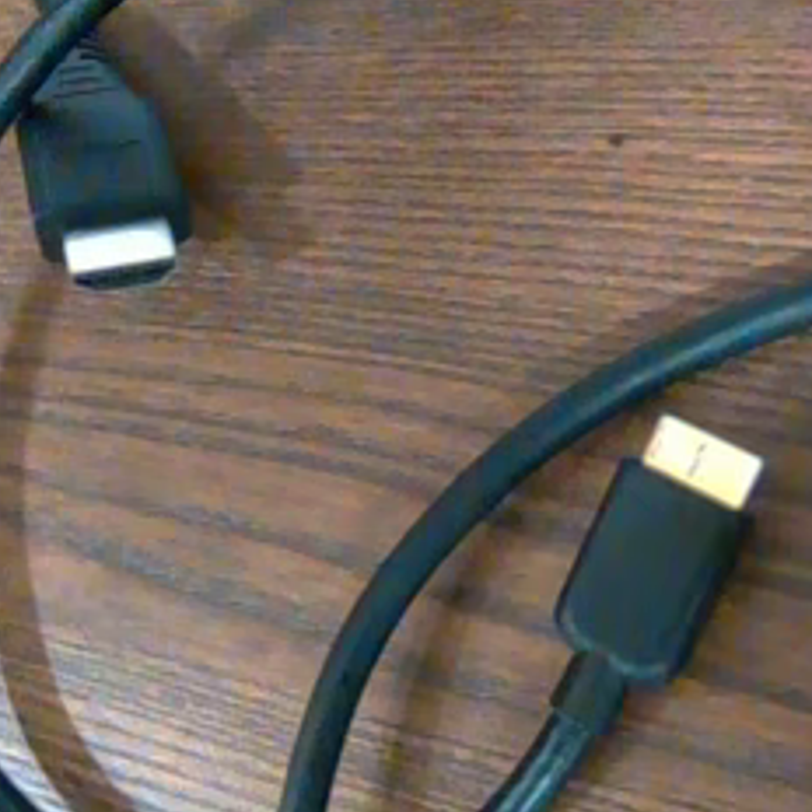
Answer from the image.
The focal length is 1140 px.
the small plug connector at (110, 211) span across: 20 mm
the small plug connector at (110, 211) camera range: 154 mm
